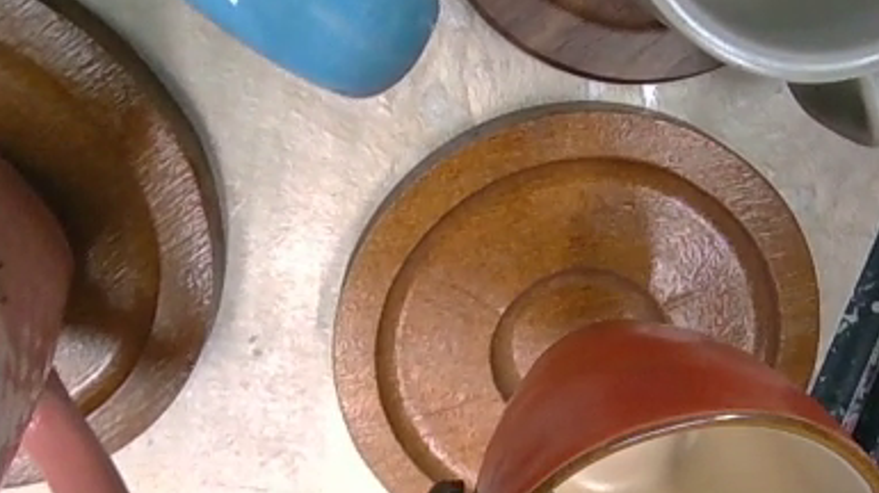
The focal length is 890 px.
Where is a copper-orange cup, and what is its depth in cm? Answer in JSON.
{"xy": [615, 389], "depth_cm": 12.3}
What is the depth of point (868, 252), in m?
0.21
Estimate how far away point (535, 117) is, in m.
0.18
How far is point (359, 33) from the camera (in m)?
0.09
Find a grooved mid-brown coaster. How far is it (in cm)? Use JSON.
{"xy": [560, 217], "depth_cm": 18.6}
